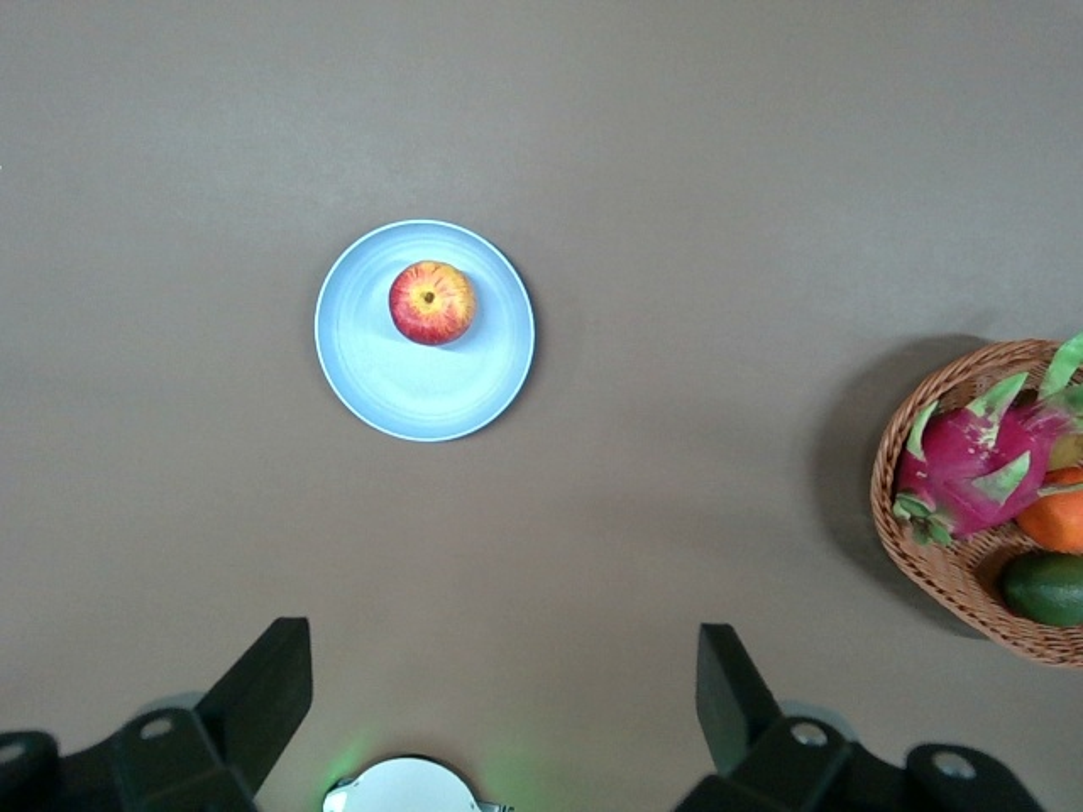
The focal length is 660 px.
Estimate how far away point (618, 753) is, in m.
0.687
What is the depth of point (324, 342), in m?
0.592
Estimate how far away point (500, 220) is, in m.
0.590
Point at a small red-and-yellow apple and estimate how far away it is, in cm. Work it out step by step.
Position in the image: (430, 300)
Opposite edges: (390, 302), (474, 302)
Apparent span = 474 - 390 = 84 px
Real span ≈ 7.0 cm
Distance = focal length * real span / apparent span = 660 * 7.0 / 84 = 55.0 cm
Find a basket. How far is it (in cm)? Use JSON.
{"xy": [956, 574], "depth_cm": 61.4}
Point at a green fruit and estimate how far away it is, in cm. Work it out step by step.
Position in the image: (1039, 582)
Opposite edges: (1041, 554), (1041, 621)
Apparent span = 621 - 554 = 67 px
Real span ≈ 6.3 cm
Distance = focal length * real span / apparent span = 660 * 6.3 / 67 = 62.1 cm
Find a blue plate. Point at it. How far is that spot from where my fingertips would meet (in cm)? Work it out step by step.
Where the fingertips would meet: pixel (505, 661), depth ≈ 16.4 cm
Blue plate: pixel (423, 393), depth ≈ 61.1 cm
Ahead = object depth - fingertip depth = 61.1 - 16.4 = 44.7 cm
Right of the fingertips ≈ -10.4 cm
Down from the fingertips ≈ -8.1 cm
Straight-line distance = sqrt(ahead^2 + right^2 + down^2) = sqrt(44.7^2 + (-10.4)^2 + (-8.1)^2) = 46.6 cm
